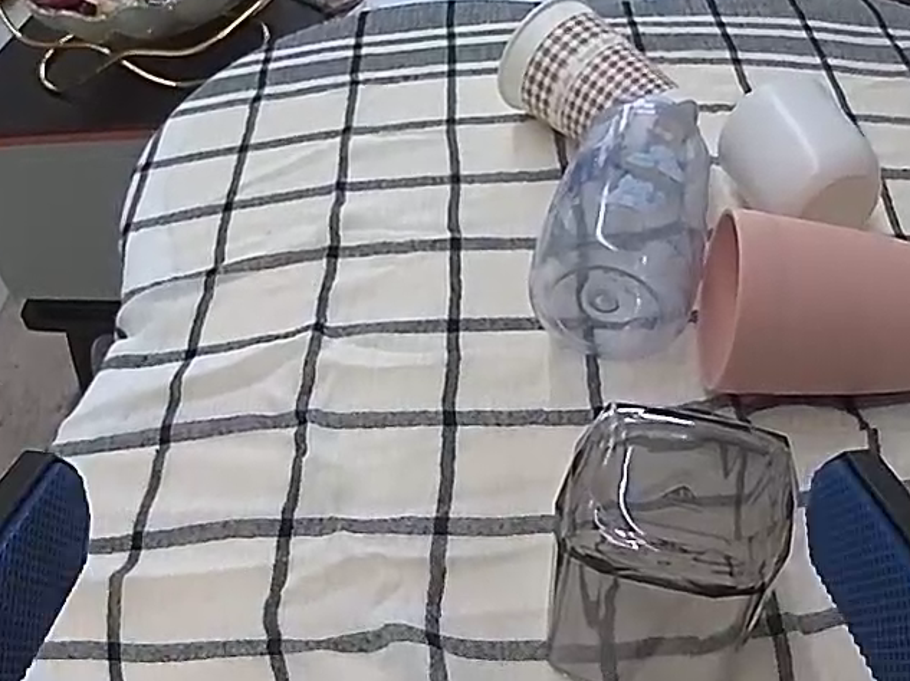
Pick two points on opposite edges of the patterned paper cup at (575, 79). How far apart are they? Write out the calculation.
Real size ≈ 6.3 cm
Edges: (541, 119), (617, 31)
Apparent size = √((617 − 541)² + (119 − 31)²) = 116 px
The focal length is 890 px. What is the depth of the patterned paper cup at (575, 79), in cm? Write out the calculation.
Distance = focal length × real size ÷ apparent size = 890 × 6.3 ÷ 116 = 48.3 cm
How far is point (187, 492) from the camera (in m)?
0.334
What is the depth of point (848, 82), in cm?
51.9
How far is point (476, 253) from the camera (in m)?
0.431
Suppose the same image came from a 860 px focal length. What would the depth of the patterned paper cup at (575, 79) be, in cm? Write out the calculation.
Distance = focal length × real size ÷ apparent size = 860 × 6.3 ÷ 116 = 46.7 cm
